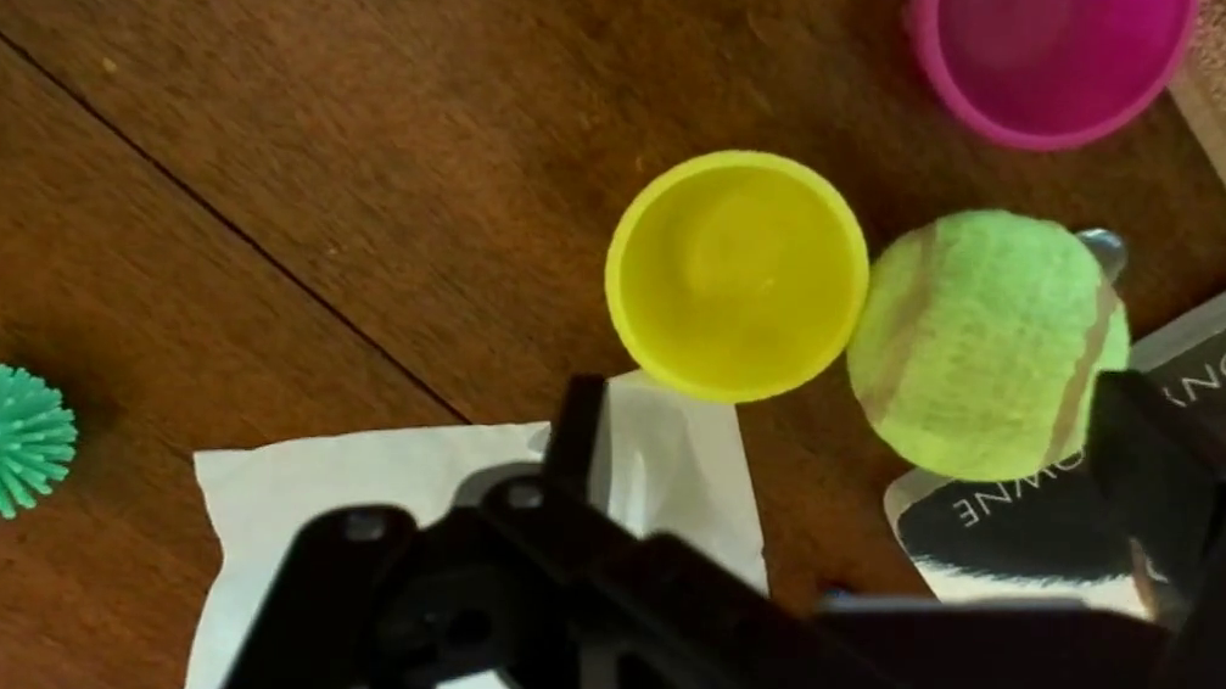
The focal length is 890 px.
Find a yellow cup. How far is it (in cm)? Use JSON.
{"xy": [737, 275], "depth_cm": 23.2}
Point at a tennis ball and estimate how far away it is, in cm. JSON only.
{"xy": [989, 346], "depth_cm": 18.5}
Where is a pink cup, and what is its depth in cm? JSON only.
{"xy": [1056, 1], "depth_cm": 21.5}
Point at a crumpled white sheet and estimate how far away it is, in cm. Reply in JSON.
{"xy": [322, 486], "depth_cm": 24.7}
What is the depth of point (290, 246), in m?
0.23
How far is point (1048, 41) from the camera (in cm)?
21.7
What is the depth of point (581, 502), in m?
0.11
